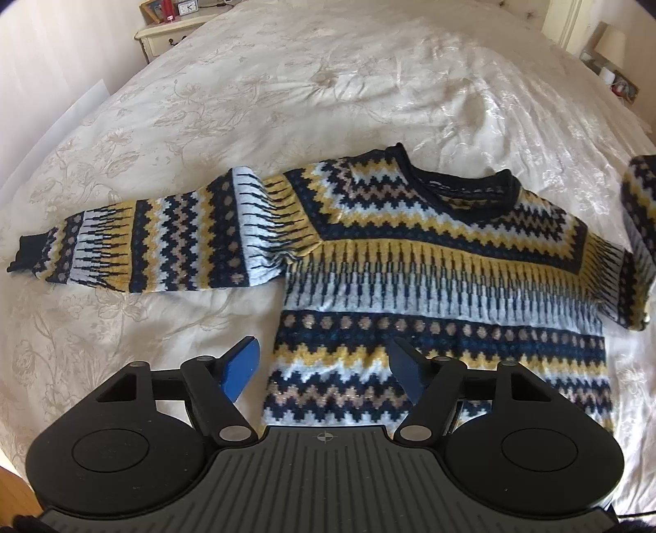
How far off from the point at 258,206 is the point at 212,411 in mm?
259

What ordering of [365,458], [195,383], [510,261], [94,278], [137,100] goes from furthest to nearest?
[137,100] → [510,261] → [94,278] → [195,383] → [365,458]

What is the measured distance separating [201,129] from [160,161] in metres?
0.084

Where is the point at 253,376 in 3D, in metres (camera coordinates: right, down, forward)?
(-0.060, 0.088, 0.247)

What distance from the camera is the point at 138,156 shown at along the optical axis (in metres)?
0.360

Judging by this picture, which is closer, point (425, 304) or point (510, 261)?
point (425, 304)

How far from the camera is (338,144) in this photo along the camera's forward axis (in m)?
0.383

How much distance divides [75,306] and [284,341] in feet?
0.794

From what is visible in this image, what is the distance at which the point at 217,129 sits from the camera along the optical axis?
15.62 inches

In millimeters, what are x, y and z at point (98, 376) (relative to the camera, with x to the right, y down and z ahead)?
(-214, 97, 218)

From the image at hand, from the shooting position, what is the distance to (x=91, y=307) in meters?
0.259

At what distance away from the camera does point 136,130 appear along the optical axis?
1.280ft

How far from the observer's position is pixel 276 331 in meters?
0.269

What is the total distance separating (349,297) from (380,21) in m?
0.911

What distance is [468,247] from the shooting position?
1.031 ft

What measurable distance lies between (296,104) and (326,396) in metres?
0.413

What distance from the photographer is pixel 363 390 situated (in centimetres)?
24.3

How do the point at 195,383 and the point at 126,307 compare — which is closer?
the point at 195,383

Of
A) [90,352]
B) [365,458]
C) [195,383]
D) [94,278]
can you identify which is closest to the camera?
[365,458]

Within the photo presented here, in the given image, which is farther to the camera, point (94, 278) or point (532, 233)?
point (532, 233)

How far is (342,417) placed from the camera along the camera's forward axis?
0.739ft

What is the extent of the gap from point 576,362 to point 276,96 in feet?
1.855

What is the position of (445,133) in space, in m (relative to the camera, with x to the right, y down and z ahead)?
(0.186, -0.216, 0.407)
